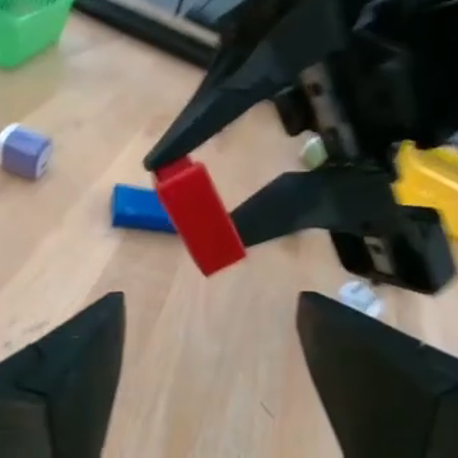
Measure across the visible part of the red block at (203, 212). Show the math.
Physical size ≈ 1.6 cm
Opposite edges: (175, 227), (222, 203)
Size in the image = sqrt((222 - 175)^2 + (227 - 203)^2) = 53 px
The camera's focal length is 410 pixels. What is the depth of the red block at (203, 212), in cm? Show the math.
Depth = focal length * physical size / size in the image = 410 * 1.6 / 53 = 12.4 cm
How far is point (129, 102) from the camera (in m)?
0.464
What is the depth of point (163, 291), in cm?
29.0
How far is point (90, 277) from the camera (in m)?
0.278
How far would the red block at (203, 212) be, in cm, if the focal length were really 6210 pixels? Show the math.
Depth = focal length * physical size / size in the image = 6210 * 1.6 / 53 = 187.5 cm
